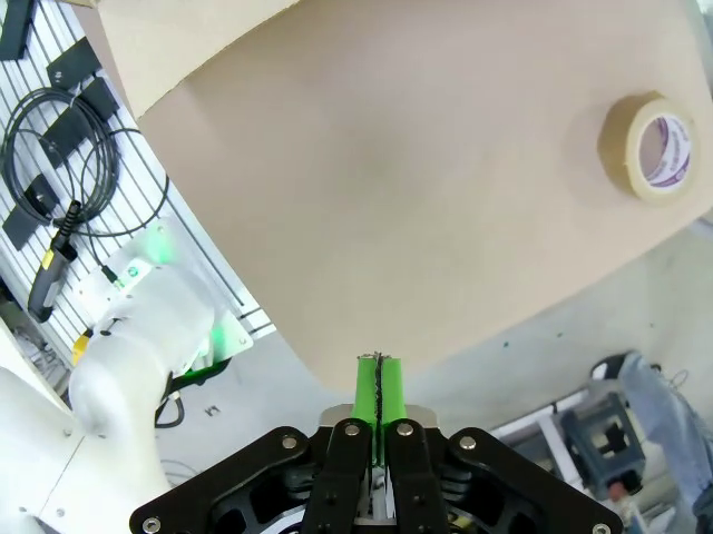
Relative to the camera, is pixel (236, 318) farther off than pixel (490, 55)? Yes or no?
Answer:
yes
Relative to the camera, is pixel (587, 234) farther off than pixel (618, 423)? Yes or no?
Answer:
no
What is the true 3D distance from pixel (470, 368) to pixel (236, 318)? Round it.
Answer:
Best guess: 1.2 m.
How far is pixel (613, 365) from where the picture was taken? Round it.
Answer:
About 1.6 m from the camera.
